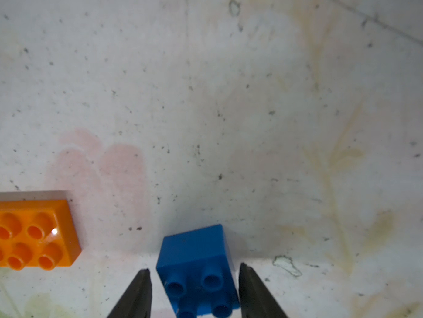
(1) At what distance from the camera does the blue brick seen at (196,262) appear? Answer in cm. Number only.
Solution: 8.5
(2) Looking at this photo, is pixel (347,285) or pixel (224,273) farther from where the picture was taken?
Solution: pixel (347,285)
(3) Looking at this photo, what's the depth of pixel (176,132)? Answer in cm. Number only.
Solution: 8.9
